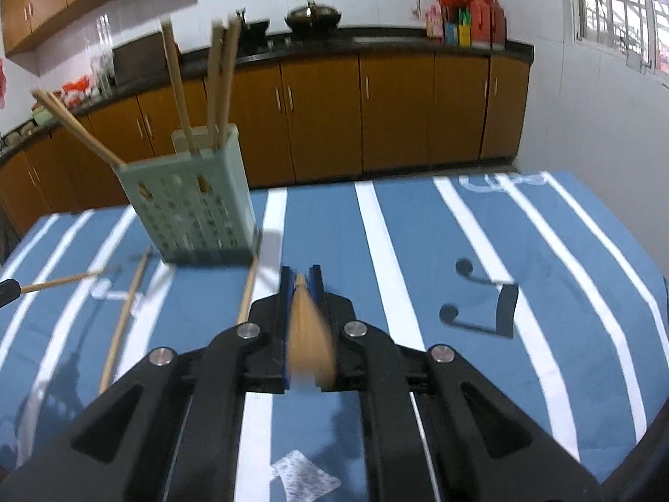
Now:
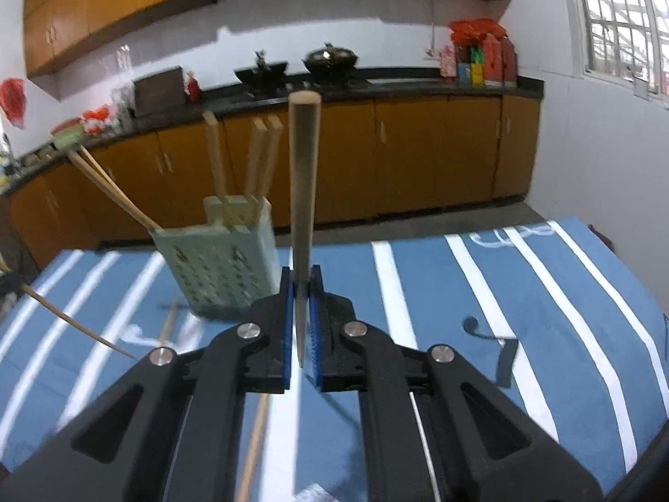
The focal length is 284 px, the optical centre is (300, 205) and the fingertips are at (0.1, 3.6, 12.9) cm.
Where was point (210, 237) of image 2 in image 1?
[174, 166]
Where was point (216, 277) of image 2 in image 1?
[185, 216]
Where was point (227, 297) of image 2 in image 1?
[198, 238]
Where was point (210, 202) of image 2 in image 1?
[175, 136]
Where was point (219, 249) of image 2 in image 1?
[185, 180]
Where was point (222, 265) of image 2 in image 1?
[189, 199]
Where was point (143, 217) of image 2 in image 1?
[106, 152]
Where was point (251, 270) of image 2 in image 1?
[220, 203]
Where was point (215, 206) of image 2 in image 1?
[180, 139]
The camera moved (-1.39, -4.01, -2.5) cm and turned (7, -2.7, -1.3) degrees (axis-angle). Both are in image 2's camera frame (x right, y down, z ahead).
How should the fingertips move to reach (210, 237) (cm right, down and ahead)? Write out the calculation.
In image 1: (174, 166)
Lens distortion: too large to triangulate
Estimated depth ≈ 27.7 cm
Right of the camera ≈ -9.1 cm
Down from the camera ≈ 3.2 cm
From the fingertips = (right, down, depth) - fingertips = (-9.1, 3.2, 27.7) - (0.1, 3.6, 12.9) = (-9.2, -0.4, 14.8) cm
Would closing now pinch that exact spot? no
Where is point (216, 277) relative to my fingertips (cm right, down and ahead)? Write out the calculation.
In image 1: (185, 216)
Lens distortion: too large to triangulate
Estimated depth ≈ 31.0 cm
Right of the camera ≈ -9.6 cm
Down from the camera ≈ 8.3 cm
From the fingertips = (right, down, depth) - fingertips = (-9.6, 8.3, 31.0) - (0.1, 3.6, 12.9) = (-9.7, 4.7, 18.1) cm
Would closing now pinch that exact spot? no
